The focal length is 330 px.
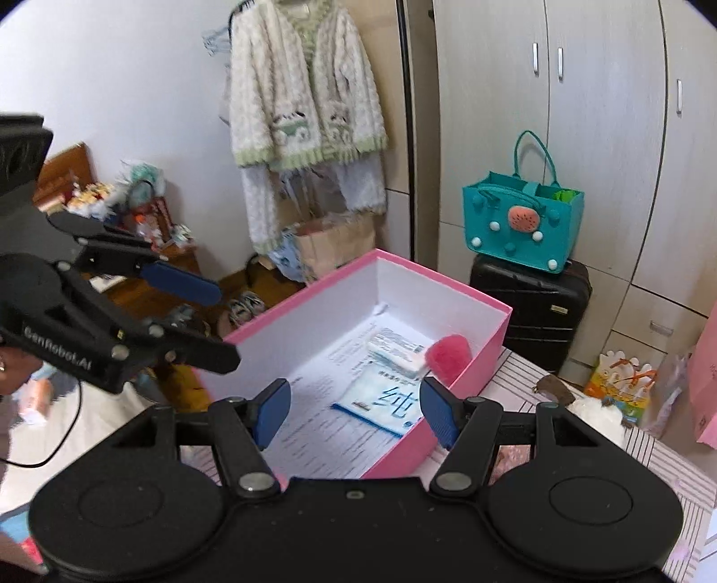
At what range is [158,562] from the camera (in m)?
0.031

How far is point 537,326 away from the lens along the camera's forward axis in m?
0.844

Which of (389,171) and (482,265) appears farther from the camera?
(389,171)

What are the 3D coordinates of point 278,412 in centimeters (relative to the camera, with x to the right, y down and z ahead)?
(-2.9, 3.9, 12.1)

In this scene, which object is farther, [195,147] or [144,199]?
[195,147]

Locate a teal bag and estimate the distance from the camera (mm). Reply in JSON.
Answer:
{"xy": [522, 224], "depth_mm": 738}

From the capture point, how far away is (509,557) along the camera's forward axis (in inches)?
1.40

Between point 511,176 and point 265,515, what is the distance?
106.2cm

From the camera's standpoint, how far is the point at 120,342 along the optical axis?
0.364 feet

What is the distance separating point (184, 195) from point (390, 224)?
3.231 feet

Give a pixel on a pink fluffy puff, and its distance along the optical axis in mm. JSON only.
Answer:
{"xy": [448, 357], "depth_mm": 389}

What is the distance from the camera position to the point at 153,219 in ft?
3.792

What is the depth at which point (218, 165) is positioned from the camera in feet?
4.714

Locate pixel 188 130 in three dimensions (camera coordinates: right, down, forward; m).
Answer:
(-0.762, -0.828, 1.242)

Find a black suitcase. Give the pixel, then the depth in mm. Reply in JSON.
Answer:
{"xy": [533, 309], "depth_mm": 828}

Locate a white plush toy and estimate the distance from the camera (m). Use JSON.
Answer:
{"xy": [596, 414], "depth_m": 0.264}

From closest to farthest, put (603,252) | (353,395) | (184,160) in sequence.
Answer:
(353,395) < (603,252) < (184,160)

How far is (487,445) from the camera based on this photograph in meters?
0.071

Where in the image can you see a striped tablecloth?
(663, 453)

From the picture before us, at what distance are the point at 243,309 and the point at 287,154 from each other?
2.780 feet

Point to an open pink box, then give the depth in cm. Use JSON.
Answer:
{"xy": [488, 350], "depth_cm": 31.9}

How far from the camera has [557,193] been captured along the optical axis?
755 millimetres

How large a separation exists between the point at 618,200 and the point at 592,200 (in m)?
0.085
